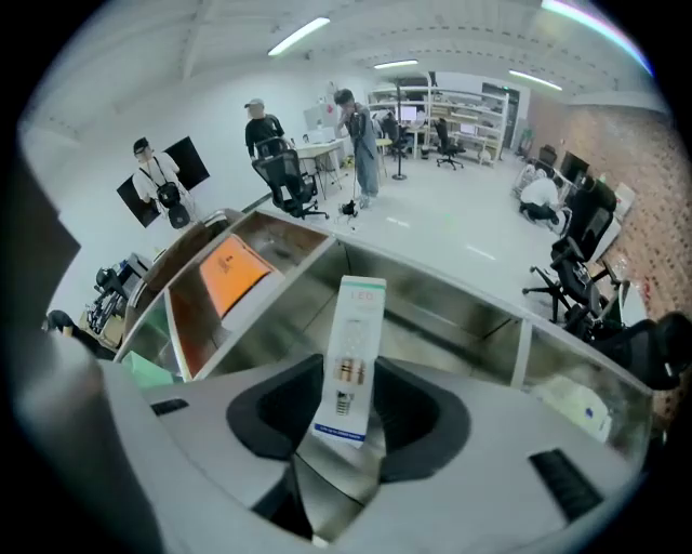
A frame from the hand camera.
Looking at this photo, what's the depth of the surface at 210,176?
1.96 metres.
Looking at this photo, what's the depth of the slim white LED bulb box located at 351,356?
0.10 metres.
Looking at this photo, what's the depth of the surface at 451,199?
2.10 metres.
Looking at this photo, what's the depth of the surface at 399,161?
2.57 metres.
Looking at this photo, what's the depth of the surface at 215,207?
2.26 metres.
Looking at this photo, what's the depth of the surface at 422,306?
0.18 metres.
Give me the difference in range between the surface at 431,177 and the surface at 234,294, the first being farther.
2.44 metres.
